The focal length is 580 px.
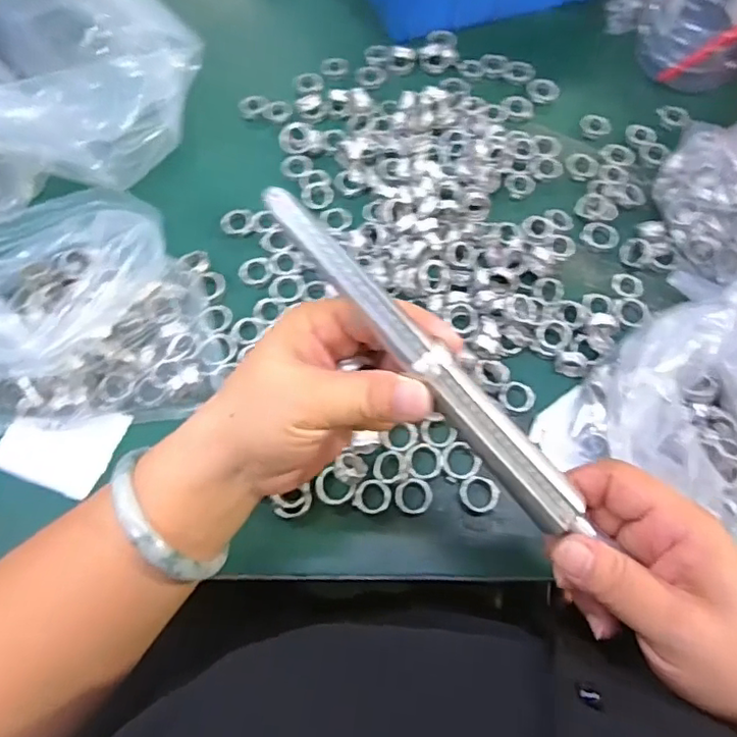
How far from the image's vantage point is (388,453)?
37.2 centimetres

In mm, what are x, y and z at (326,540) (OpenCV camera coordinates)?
(-25, 105, 369)

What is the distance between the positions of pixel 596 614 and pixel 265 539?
0.636 feet

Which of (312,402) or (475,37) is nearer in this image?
(312,402)

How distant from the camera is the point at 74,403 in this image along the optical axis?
386 millimetres

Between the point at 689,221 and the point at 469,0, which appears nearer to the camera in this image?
the point at 689,221

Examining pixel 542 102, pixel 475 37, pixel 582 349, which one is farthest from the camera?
pixel 475 37

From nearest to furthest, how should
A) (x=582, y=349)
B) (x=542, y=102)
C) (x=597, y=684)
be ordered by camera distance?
1. (x=597, y=684)
2. (x=582, y=349)
3. (x=542, y=102)

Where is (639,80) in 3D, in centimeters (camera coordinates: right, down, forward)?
(25.6, -27.2, 50.9)

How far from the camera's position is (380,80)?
0.513 metres

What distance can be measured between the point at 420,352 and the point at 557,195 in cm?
30.0

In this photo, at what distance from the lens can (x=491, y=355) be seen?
0.394m

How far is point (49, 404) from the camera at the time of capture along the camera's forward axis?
387mm

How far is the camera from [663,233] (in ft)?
1.382

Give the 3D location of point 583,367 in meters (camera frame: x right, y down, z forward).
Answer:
(0.148, -0.001, 0.387)

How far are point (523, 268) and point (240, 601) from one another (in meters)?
0.317

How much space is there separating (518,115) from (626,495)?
0.367m

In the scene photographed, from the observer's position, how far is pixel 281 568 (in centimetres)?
36.6

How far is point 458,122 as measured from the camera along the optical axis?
1.550 ft

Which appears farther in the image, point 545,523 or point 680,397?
point 680,397

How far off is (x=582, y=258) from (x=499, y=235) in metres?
0.067

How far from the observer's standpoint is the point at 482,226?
43.0 centimetres

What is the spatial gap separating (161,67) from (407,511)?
0.368 meters
